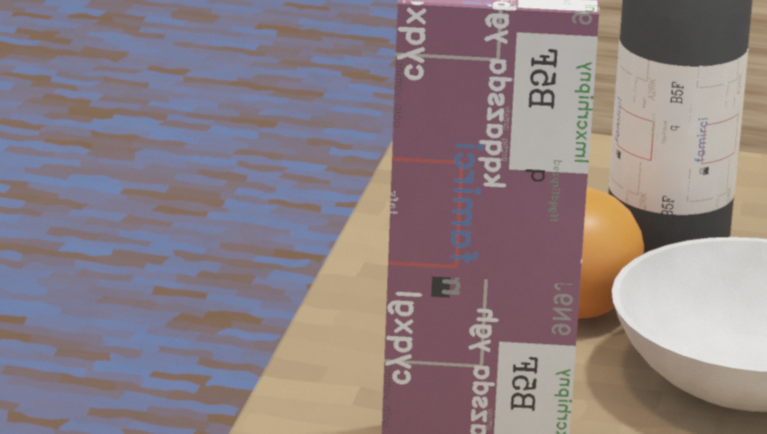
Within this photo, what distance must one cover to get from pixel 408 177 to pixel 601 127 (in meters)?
0.607

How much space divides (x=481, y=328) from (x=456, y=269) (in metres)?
0.028

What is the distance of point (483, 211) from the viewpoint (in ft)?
3.684

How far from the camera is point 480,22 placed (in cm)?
108.9

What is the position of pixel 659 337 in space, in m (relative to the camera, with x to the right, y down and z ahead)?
(0.125, 0.054, 1.307)

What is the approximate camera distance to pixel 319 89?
3.842 m

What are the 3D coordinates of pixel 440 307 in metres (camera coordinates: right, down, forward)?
(0.022, 0.036, 1.142)

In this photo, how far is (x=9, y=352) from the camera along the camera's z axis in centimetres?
315.5

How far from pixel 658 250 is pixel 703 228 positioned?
0.156 ft

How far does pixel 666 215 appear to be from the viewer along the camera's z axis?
135.8 cm

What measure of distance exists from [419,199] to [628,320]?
17.4 centimetres

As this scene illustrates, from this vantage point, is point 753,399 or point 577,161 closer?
point 577,161

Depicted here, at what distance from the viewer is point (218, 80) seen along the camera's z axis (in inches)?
151.90

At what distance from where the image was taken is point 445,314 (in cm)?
114.3

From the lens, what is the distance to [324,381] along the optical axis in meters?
1.283

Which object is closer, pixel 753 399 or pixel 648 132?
pixel 753 399

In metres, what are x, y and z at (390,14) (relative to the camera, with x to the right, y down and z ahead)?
(0.010, -0.286, 4.091)

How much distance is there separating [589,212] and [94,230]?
7.095 ft

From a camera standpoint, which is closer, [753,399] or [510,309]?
[510,309]

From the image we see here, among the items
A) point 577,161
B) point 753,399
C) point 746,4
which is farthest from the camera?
point 746,4

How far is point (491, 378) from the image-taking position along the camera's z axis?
1154 mm

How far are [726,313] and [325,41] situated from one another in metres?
2.689

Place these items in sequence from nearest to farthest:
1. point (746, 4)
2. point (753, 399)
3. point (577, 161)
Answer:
point (577, 161)
point (753, 399)
point (746, 4)
